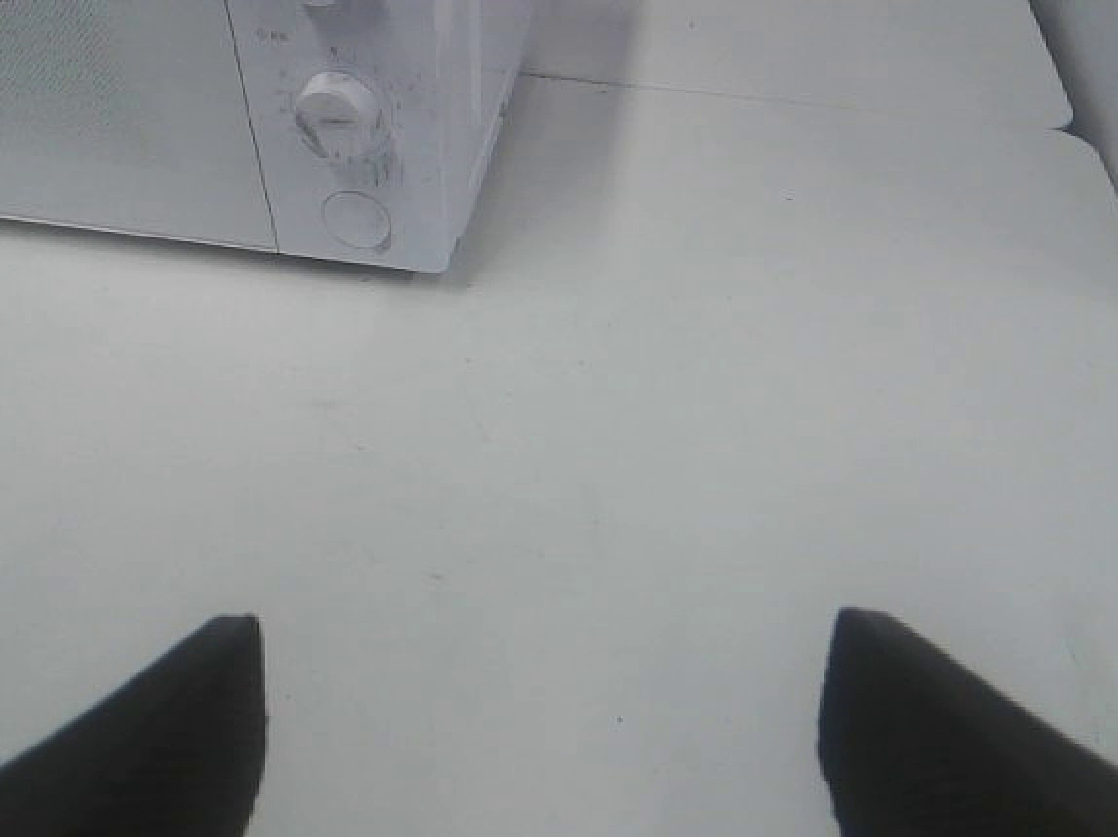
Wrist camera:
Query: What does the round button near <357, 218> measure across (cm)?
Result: 3.4 cm
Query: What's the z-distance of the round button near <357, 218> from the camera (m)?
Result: 0.500 m
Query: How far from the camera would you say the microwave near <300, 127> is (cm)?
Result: 44.5 cm
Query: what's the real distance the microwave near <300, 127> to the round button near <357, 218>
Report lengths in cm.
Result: 6.4 cm
